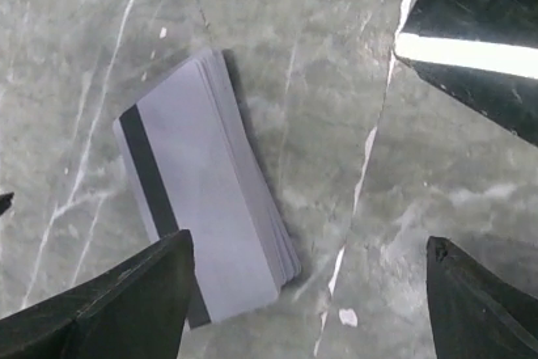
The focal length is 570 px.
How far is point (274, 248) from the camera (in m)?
0.187
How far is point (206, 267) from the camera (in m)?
0.200
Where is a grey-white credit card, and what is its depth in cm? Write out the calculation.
Location: (200, 185)
Edge pixels: (160, 79), (247, 311)
Apparent span = sqrt((247 - 160)^2 + (311 - 79)^2) = 248 px
True span ≈ 8.7 cm
Depth = focal length * true span / apparent span = 570 * 8.7 / 248 = 20.0 cm
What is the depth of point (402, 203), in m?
0.167
